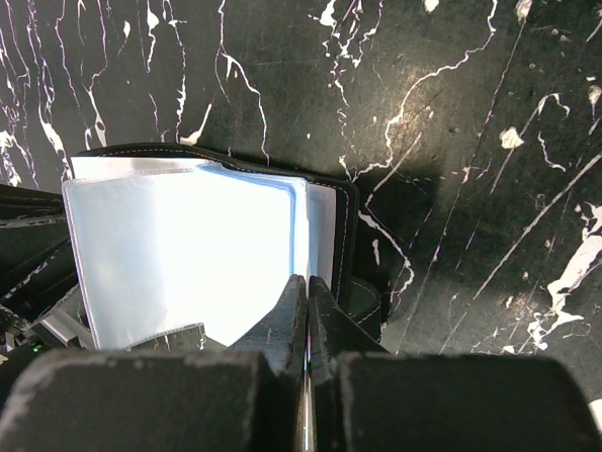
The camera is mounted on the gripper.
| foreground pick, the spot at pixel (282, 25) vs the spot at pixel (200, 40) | the spot at pixel (282, 25) |
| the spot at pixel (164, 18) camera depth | 18.7cm |
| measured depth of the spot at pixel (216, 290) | 19.1cm |
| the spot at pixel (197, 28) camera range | 17.7cm |
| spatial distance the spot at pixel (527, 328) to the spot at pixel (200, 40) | 17.7cm |
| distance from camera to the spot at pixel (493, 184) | 12.8cm |
